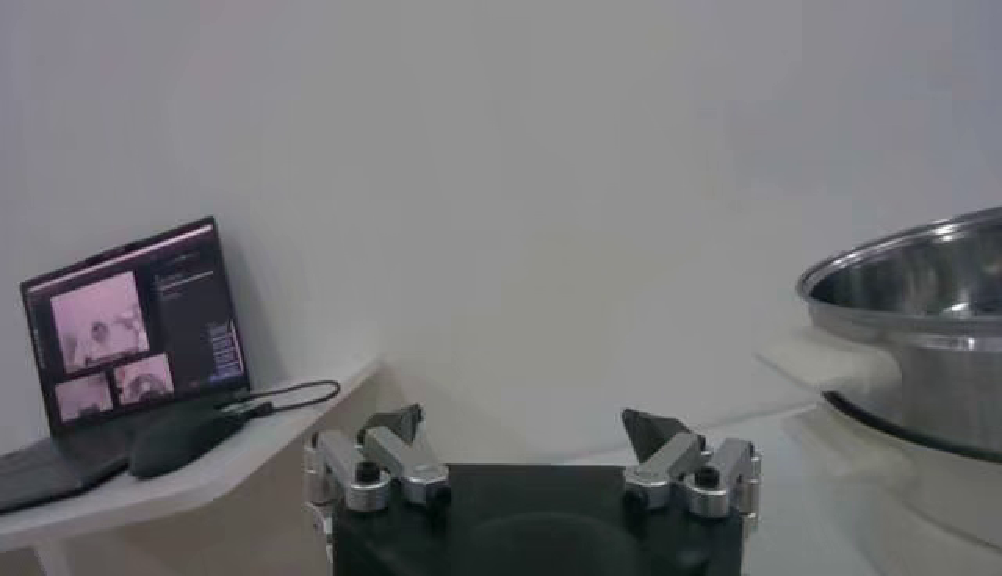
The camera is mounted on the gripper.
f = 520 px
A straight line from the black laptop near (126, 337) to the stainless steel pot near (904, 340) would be 91.8 centimetres long.
